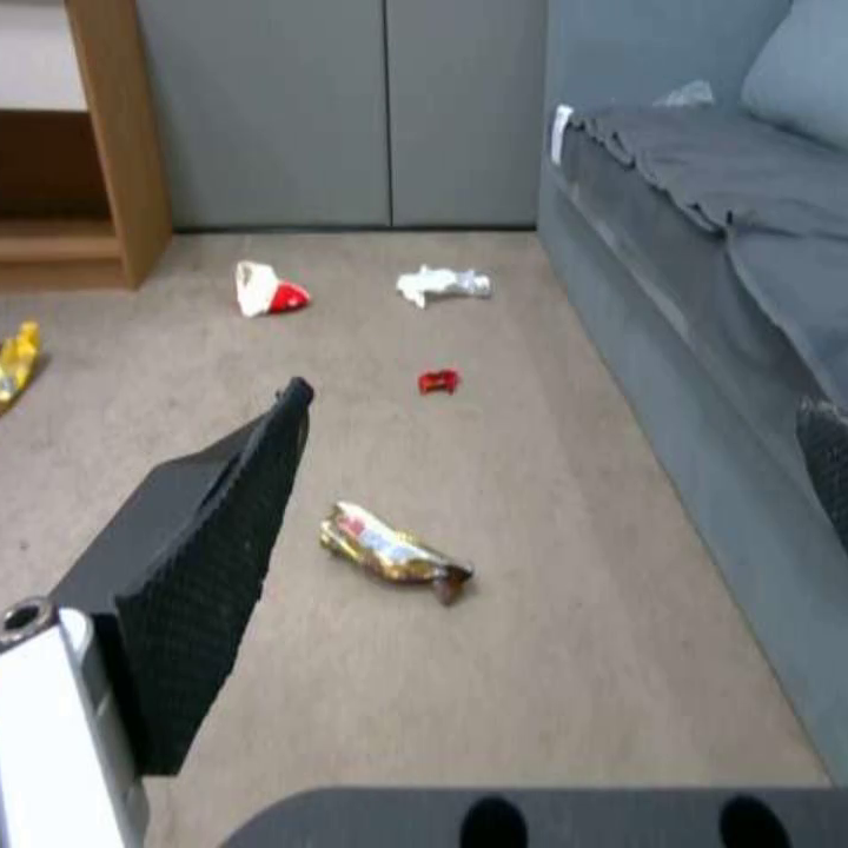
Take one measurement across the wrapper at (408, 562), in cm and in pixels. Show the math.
Actual span ≈ 18.6 cm
Edges: (324, 518), (463, 591)
Span in pixels = √((463 − 324)² + (591 − 518)²) = 157 px
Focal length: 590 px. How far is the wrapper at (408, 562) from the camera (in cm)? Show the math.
Distance = focal length × actual span ÷ span in pixels = 590 × 18.6 ÷ 157 = 69.9 cm
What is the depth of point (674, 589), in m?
0.689
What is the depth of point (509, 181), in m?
1.575
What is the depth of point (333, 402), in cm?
94.5
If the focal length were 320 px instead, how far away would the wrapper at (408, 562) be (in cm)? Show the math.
Distance = focal length × actual span ÷ span in pixels = 320 × 18.6 ÷ 157 = 37.9 cm
